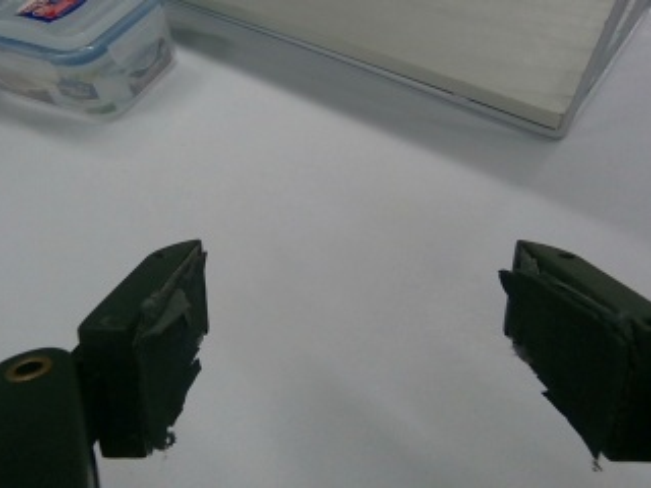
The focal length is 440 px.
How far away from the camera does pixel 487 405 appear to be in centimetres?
16.4

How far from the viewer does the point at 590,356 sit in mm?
74

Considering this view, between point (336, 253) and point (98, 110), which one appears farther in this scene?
point (98, 110)

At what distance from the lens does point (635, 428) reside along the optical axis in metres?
0.070

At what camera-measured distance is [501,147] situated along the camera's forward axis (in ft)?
0.791

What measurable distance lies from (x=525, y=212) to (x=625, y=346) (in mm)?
160

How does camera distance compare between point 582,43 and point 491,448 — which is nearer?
point 491,448

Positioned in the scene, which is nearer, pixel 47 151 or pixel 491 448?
pixel 491 448

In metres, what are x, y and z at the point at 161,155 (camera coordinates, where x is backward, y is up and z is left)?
(-0.256, 0.052, 0.095)

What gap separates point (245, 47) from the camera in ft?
1.038

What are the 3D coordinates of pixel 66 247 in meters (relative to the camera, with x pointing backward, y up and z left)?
(-0.221, -0.002, 0.131)

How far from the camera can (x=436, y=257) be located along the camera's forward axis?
0.204 meters

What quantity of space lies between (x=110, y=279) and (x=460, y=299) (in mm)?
161

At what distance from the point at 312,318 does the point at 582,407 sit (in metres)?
0.123

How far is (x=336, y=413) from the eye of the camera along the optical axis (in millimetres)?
166

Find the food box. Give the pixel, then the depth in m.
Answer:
(62, 51), 0.238 m

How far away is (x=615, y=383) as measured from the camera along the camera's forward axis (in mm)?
69

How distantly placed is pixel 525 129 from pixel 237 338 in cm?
19.1
